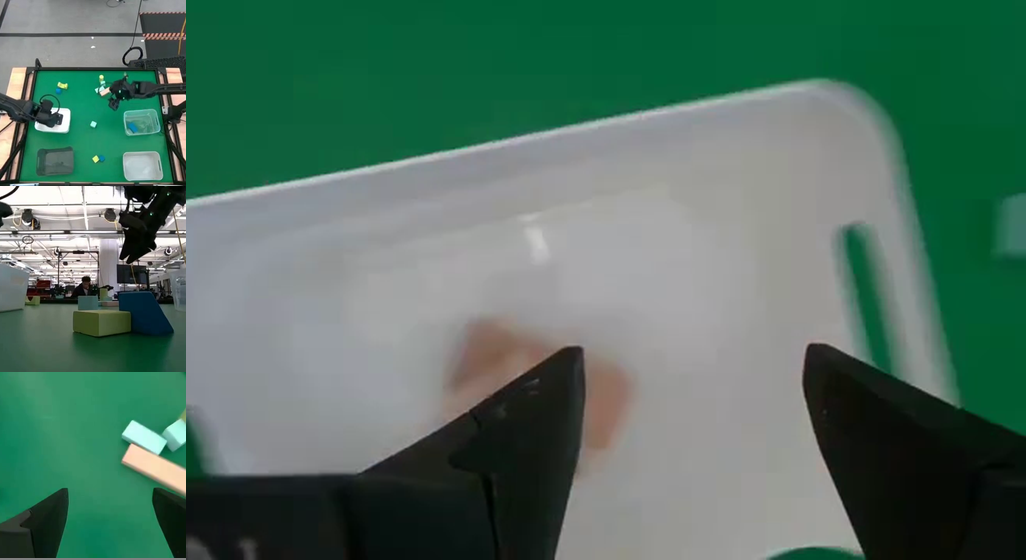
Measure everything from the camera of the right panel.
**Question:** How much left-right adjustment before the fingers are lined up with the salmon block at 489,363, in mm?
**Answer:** It comes to 69mm left.

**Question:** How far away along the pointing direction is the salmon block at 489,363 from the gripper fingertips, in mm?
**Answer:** Around 72mm forward.

